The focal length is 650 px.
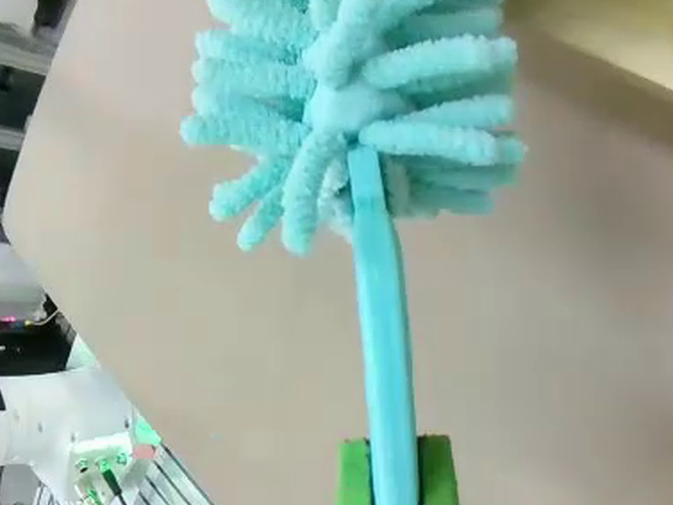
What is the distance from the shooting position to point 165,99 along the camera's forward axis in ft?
1.90

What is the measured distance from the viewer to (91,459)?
0.73 meters

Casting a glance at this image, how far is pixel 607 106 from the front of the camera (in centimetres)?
33.9

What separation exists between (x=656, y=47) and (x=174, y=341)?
45.9 cm

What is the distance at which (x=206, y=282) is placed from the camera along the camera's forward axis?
52.1 cm

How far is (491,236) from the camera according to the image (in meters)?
0.38

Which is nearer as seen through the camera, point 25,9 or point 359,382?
point 359,382

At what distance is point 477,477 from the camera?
0.36m

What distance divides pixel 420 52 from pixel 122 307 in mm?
515

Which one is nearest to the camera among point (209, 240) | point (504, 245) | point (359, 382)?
point (504, 245)

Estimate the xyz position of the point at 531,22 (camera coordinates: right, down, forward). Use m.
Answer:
(0.066, -0.079, 0.203)

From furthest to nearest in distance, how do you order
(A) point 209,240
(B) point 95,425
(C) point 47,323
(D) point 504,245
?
(C) point 47,323 > (B) point 95,425 > (A) point 209,240 > (D) point 504,245

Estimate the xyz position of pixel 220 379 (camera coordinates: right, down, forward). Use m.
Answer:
(-0.093, 0.101, 0.502)

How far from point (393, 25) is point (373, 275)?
0.195ft

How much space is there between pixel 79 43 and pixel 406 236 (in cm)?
51.1

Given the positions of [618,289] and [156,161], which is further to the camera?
[156,161]

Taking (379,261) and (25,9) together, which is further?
(25,9)

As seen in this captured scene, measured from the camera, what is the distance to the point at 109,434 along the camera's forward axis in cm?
74.8

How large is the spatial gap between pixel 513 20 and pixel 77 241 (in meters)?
0.56

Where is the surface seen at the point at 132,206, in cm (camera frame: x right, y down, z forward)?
(-19.4, -4.6, 59.4)

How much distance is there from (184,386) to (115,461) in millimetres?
306

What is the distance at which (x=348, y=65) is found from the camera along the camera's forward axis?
139 millimetres

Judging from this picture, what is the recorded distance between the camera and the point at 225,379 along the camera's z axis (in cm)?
49.9
